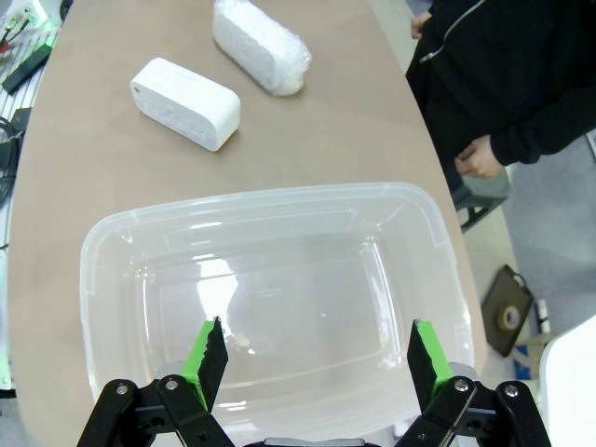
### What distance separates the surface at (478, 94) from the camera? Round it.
It's roughly 53 centimeters from the lens.

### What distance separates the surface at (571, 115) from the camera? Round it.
It's roughly 41 centimeters from the lens.

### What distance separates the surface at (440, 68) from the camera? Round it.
It's roughly 57 centimeters from the lens.

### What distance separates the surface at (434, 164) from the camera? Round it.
It's roughly 46 centimeters from the lens.

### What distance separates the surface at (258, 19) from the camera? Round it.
It's roughly 39 centimeters from the lens.

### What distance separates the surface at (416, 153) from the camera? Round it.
It's roughly 46 centimeters from the lens.

